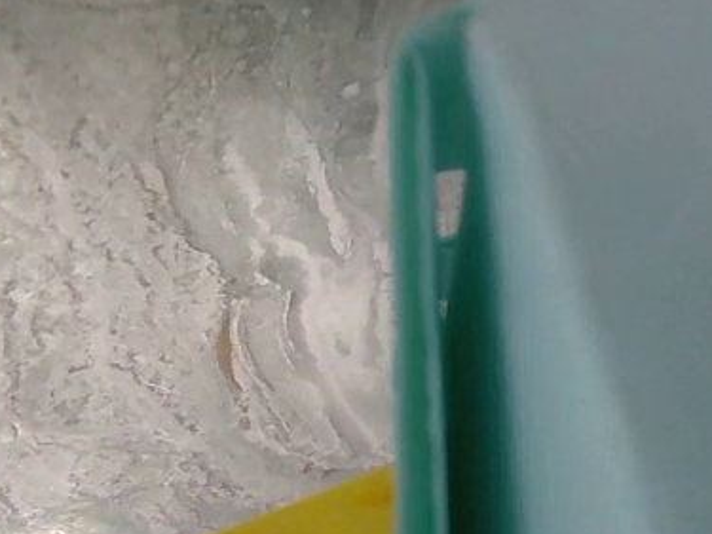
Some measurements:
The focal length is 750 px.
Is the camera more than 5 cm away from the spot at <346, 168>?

yes

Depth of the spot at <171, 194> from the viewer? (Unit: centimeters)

11.1

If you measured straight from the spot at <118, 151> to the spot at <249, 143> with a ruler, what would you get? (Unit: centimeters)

1.7

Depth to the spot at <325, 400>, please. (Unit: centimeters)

16.7

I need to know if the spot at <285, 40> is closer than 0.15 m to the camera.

yes

